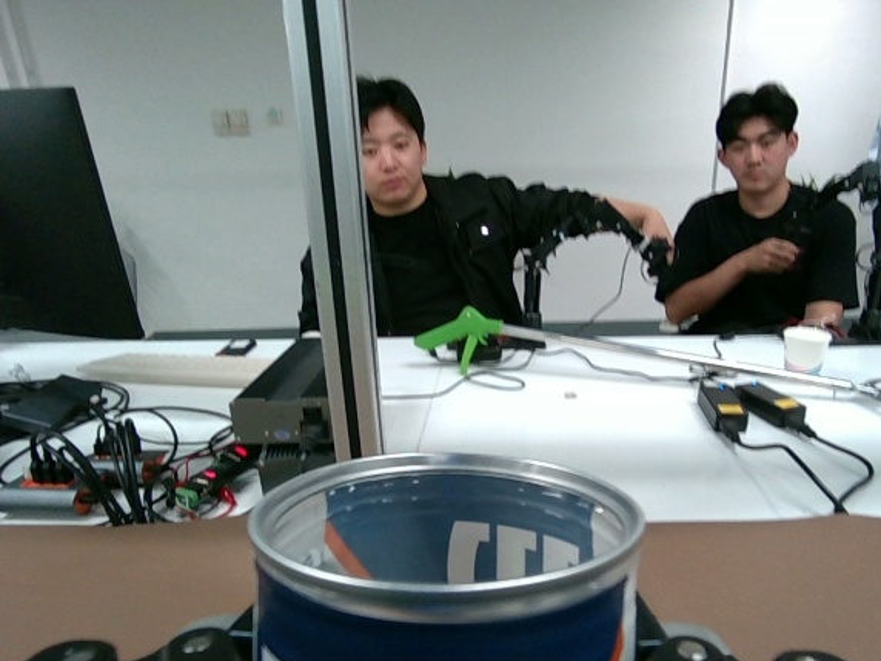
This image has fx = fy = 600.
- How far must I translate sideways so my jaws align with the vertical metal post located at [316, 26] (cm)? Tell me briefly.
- Estimate: 11.9 cm to the left.
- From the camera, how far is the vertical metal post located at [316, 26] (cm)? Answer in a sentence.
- It's about 42.1 cm away.
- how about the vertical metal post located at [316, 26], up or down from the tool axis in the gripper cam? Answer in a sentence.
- Shift up.
